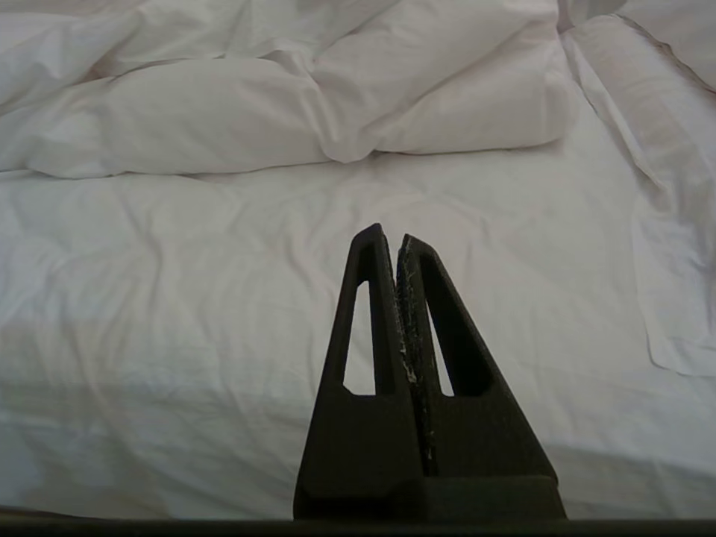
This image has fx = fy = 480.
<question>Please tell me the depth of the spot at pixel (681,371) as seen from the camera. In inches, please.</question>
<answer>about 15.9in</answer>
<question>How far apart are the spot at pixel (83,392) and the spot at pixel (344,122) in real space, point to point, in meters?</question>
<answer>about 0.394m</answer>
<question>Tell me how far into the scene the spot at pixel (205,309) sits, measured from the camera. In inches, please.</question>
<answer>about 17.7in</answer>
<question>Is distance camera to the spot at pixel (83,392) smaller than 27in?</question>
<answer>yes</answer>
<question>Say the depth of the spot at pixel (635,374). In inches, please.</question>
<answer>about 15.9in</answer>
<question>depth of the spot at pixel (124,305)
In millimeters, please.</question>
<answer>about 453mm</answer>
